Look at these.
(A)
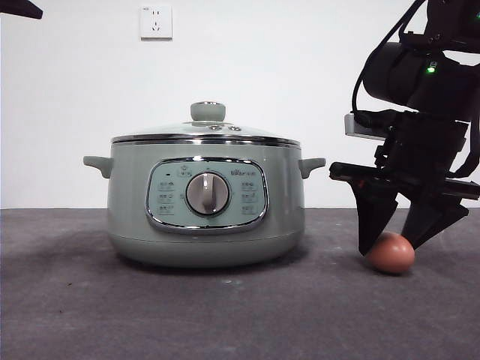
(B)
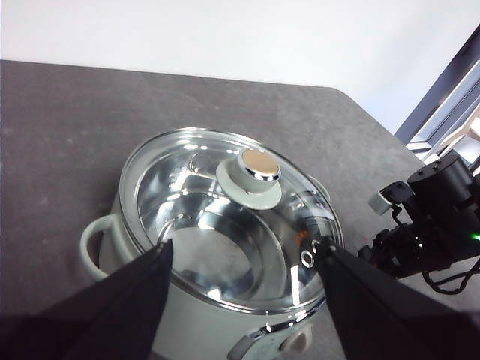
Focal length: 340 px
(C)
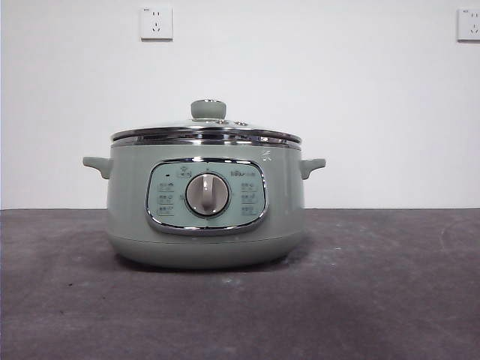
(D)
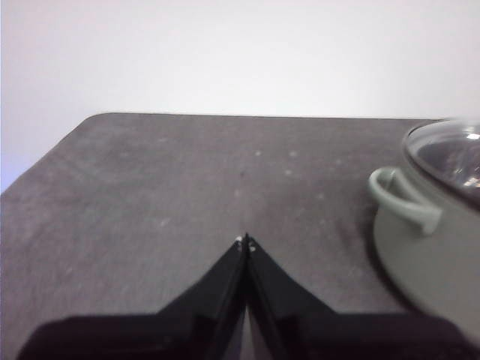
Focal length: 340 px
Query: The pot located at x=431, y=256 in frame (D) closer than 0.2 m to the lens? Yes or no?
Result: no
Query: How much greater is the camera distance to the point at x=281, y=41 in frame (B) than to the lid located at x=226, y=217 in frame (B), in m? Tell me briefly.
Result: Roughly 0.418 m.
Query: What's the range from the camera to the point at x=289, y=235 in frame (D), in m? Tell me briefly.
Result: Roughly 0.421 m.
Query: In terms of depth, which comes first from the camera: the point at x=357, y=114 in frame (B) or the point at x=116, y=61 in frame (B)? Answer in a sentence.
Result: The point at x=116, y=61 in frame (B) is closest.
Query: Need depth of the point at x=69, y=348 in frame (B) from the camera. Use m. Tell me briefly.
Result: 0.068 m or so.
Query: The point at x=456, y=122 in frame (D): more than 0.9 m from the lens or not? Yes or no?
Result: no
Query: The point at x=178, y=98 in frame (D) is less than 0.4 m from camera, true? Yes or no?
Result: no
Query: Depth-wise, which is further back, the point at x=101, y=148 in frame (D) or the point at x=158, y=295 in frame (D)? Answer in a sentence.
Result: The point at x=101, y=148 in frame (D) is further.
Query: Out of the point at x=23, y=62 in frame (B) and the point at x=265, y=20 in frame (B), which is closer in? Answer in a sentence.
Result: The point at x=23, y=62 in frame (B) is the nearer one.
